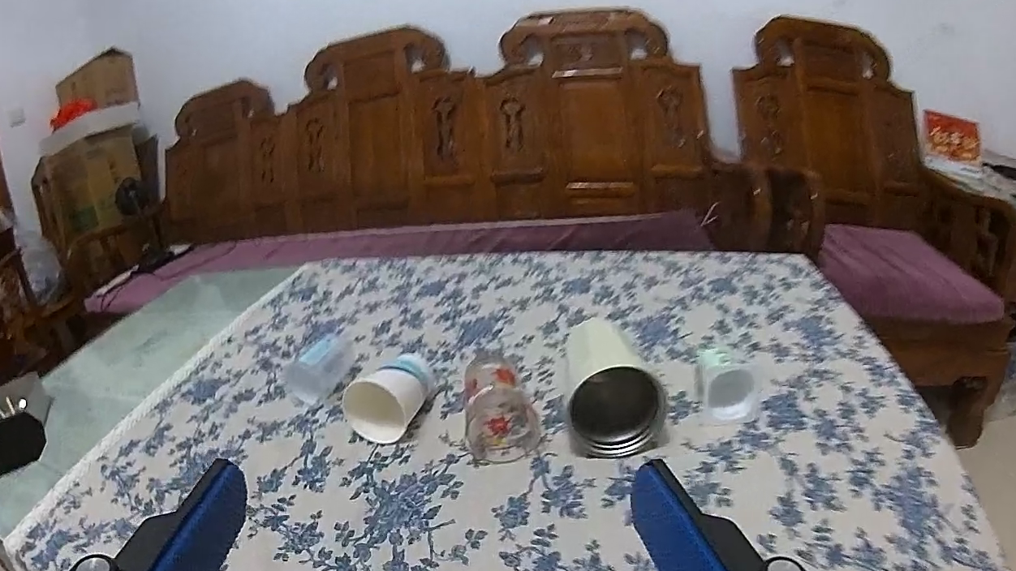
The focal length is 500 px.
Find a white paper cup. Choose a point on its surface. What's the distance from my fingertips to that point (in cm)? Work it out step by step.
Where the fingertips would meet: at (442, 467), depth ~ 12.9 cm
White paper cup: at (387, 401), depth ~ 46.5 cm
Forward = object depth - fingertip depth = 46.5 - 12.9 = 33.6 cm
Right of the fingertips ~ -4.9 cm
Down from the fingertips ~ 3.0 cm
Total distance = sqrt(forward**2 + right**2 + down**2) = sqrt(33.6**2 + (-4.9)**2 + 3.0**2) = 34.1 cm
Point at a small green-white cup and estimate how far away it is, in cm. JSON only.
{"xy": [726, 384], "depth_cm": 40.7}
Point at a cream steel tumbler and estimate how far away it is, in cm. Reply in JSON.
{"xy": [613, 390], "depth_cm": 43.4}
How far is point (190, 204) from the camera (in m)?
1.92
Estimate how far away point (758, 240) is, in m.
0.80
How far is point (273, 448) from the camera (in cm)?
49.5
